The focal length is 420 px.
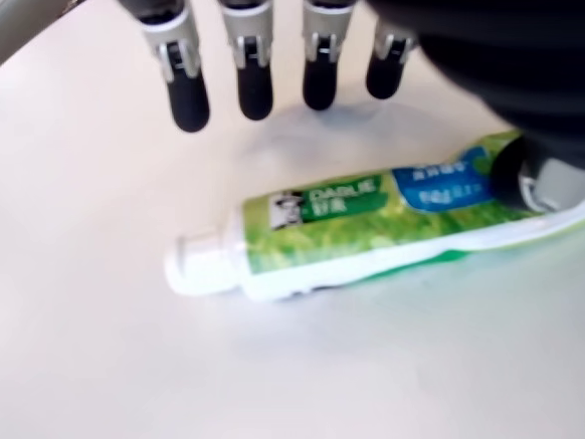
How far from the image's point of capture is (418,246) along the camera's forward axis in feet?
0.393

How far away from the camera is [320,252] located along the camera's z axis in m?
0.122

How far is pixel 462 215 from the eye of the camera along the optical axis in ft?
0.389

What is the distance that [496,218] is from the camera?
118mm

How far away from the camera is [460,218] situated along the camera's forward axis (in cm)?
11.9

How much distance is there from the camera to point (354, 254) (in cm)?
12.1

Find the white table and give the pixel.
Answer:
(134, 384)
